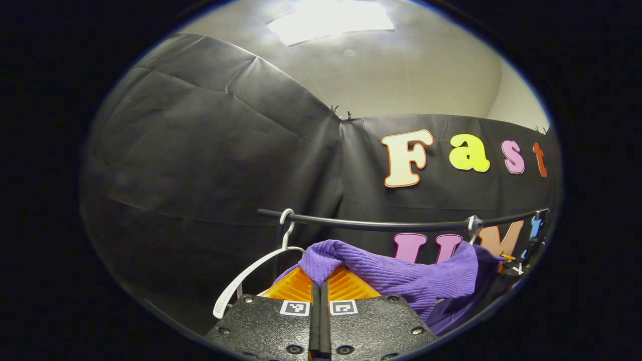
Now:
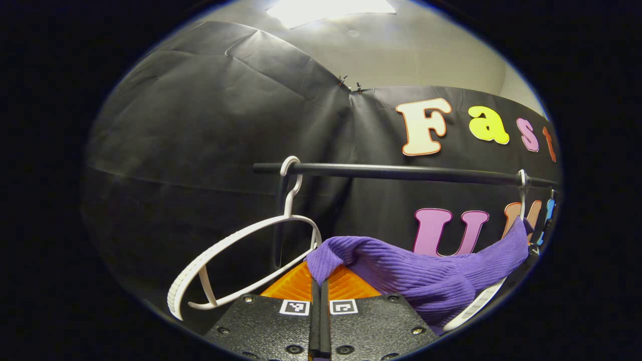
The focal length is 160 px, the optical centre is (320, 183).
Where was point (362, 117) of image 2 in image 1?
[350, 148]
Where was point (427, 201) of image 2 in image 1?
[404, 228]
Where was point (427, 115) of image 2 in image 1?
[410, 148]
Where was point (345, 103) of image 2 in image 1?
[335, 135]
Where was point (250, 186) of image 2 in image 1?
[253, 220]
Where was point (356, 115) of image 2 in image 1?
[345, 146]
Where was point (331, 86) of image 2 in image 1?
[323, 118]
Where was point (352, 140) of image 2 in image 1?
[339, 172]
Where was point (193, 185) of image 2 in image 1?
[209, 220]
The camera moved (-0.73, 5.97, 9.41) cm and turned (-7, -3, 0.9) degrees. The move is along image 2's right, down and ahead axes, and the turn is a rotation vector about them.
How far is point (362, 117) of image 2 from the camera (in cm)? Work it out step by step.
In image 1: (350, 148)
Lens distortion: too large to triangulate
Estimated depth ~ 80.1 cm
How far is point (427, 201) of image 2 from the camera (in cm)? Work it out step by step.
In image 1: (404, 228)
Lens distortion: too large to triangulate
Estimated depth ~ 50.2 cm
